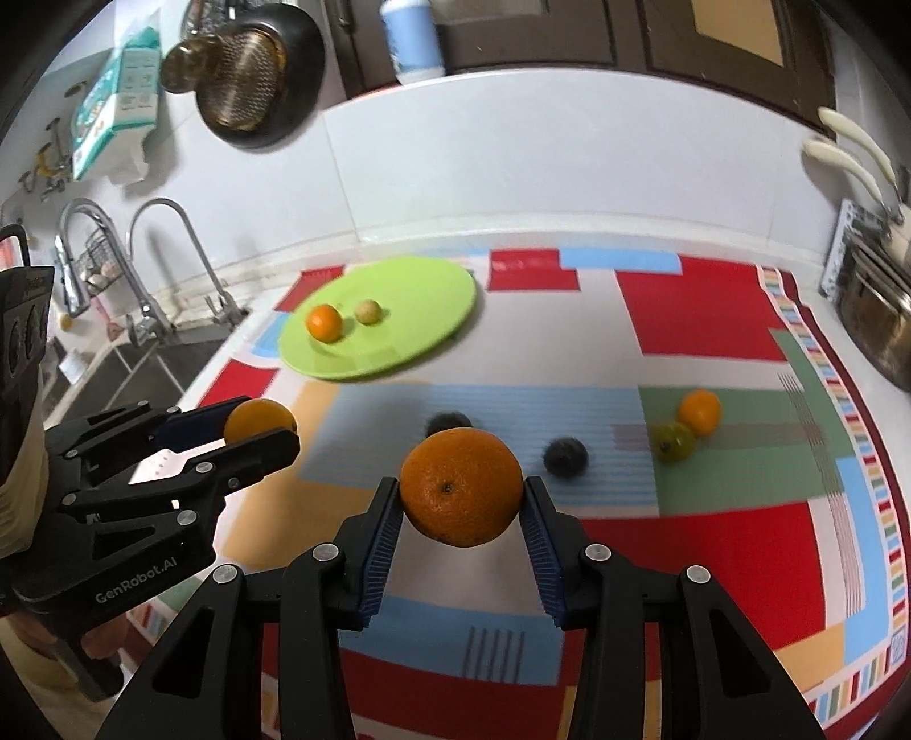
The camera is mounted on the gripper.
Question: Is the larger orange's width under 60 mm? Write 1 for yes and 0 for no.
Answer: 1

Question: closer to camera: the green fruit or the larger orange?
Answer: The larger orange.

